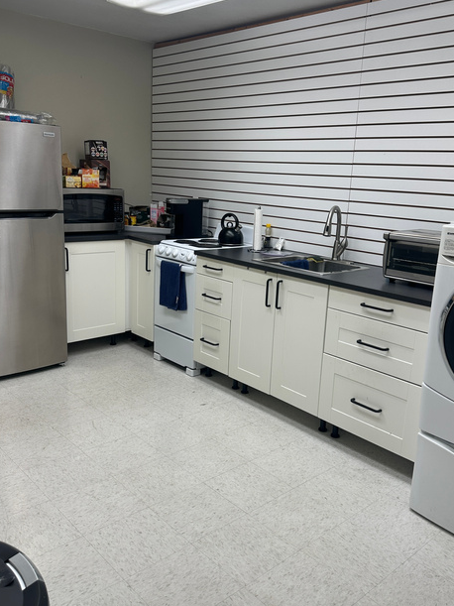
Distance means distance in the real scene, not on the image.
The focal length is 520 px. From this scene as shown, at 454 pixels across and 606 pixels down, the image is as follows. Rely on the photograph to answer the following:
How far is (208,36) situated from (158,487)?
372 cm

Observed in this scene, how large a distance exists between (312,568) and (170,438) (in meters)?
1.22

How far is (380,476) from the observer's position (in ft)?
8.93

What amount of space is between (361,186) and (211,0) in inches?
60.3

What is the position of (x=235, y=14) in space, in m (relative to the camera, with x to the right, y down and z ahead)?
(0.06, -2.17, 3.92)

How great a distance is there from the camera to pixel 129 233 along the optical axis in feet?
14.7

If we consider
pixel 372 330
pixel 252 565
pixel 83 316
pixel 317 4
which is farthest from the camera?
pixel 83 316

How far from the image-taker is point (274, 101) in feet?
13.1

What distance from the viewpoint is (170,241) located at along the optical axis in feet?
13.7

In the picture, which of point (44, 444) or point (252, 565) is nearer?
point (252, 565)

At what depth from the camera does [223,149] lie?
4.49 m

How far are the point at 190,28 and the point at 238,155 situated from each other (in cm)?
116

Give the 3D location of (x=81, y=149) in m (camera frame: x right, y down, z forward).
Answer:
(-1.31, -1.39, 4.77)

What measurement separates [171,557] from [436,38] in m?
3.06

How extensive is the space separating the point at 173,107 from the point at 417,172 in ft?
8.70

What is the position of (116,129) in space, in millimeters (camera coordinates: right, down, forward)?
(-1042, -1640, 4977)

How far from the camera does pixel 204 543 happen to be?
2.18 meters

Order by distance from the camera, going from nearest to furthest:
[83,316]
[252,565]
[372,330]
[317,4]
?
[252,565] < [372,330] < [317,4] < [83,316]

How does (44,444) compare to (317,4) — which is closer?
(44,444)

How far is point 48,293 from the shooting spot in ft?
12.7

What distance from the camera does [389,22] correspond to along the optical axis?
126 inches

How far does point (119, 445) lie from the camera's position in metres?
2.95
